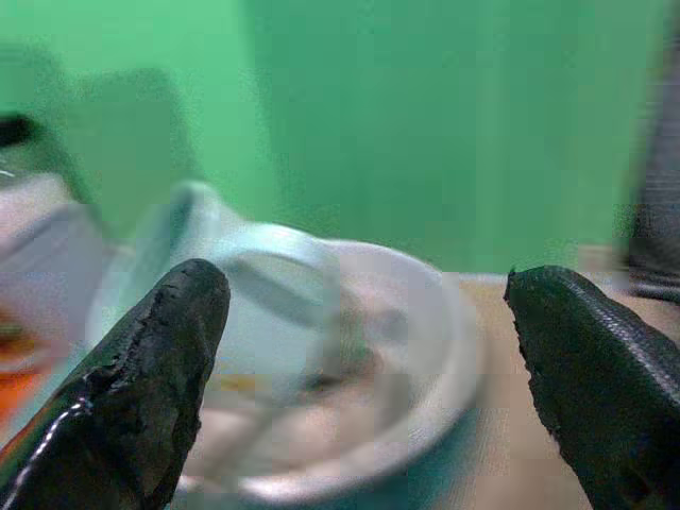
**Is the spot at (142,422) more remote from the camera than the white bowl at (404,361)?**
No.

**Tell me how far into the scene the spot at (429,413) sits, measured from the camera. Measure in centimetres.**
About 15.1 cm.

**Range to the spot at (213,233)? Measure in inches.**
6.5 in, roughly.

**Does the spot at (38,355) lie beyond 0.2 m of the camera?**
Yes.

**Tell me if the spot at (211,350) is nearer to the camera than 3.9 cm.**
No.

